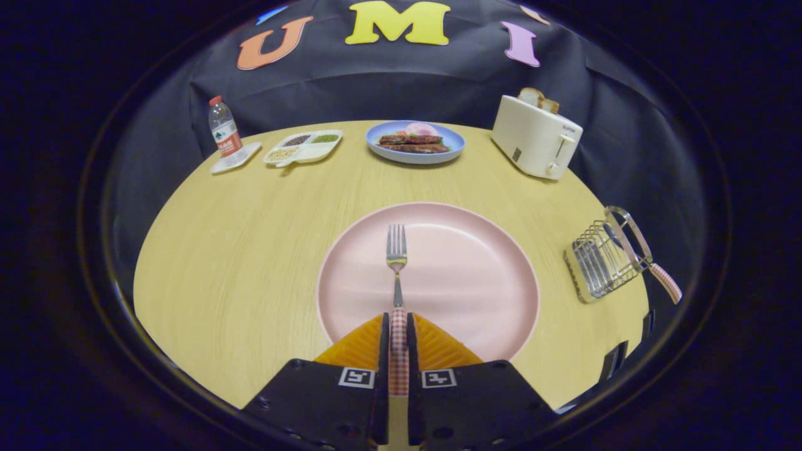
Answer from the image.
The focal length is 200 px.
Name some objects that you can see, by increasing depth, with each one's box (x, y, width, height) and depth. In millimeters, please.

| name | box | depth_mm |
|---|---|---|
| pink plate | [316, 202, 223, 159] | 195 |
| white toaster | [491, 95, 92, 85] | 288 |
| white divided dish | [263, 130, 79, 38] | 336 |
| blue oval plate | [366, 120, 100, 45] | 409 |

